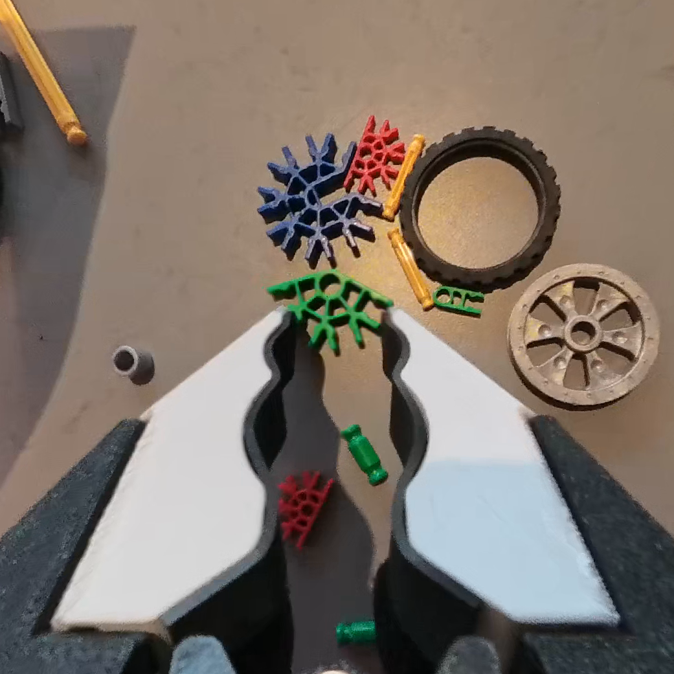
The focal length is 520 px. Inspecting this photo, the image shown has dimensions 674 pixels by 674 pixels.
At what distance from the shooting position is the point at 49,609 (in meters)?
0.062

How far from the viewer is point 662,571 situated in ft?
0.215

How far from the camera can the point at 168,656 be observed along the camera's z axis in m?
0.061

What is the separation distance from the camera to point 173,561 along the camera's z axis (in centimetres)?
6.8

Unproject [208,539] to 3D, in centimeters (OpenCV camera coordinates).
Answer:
(-1.8, 2.8, 7.1)

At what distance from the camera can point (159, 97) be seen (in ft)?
0.583

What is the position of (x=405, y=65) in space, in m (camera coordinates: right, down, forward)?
(0.021, -0.082, 0.164)

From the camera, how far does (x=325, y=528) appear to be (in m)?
0.152

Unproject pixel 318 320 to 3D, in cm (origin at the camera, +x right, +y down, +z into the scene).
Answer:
(-0.6, -0.4, 15.7)

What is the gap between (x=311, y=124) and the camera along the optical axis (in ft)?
0.550

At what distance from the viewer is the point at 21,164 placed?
0.184 m

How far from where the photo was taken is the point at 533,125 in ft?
0.511
